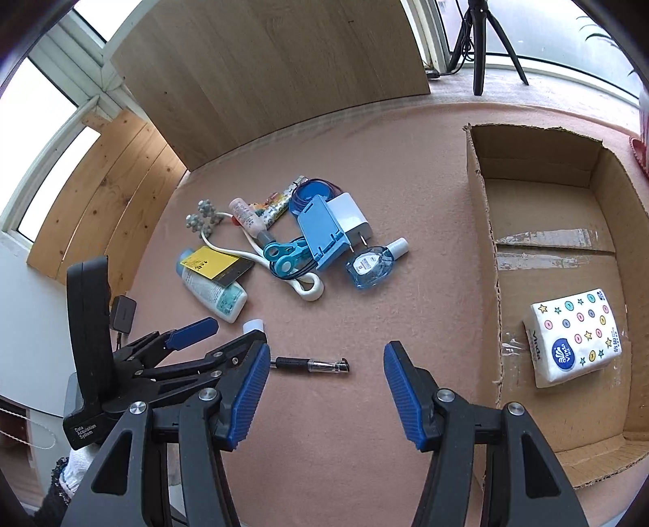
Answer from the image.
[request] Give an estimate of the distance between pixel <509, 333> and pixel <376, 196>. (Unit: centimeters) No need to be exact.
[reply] about 18 centimeters
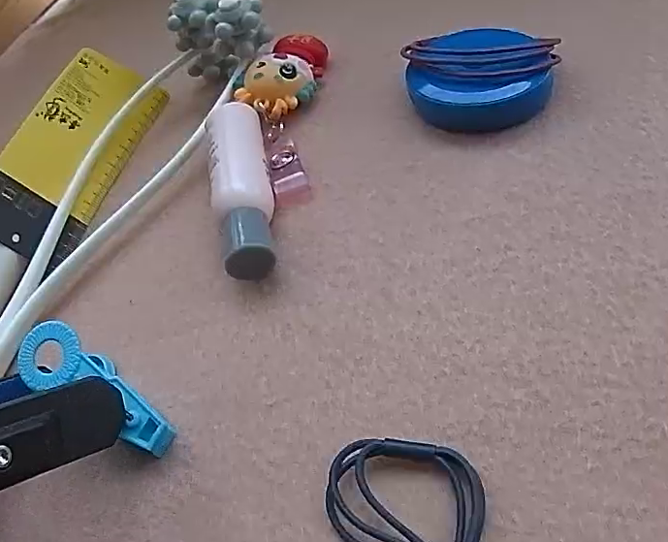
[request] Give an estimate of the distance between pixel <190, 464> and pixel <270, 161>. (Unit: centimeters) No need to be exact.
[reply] about 10 centimeters
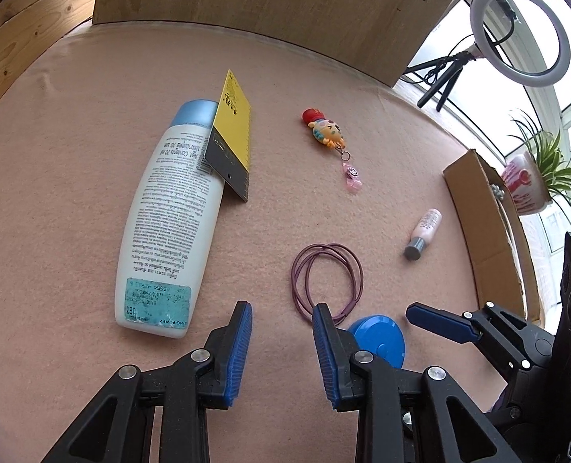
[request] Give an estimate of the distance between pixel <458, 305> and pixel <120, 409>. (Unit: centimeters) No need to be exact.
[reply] about 28 centimeters
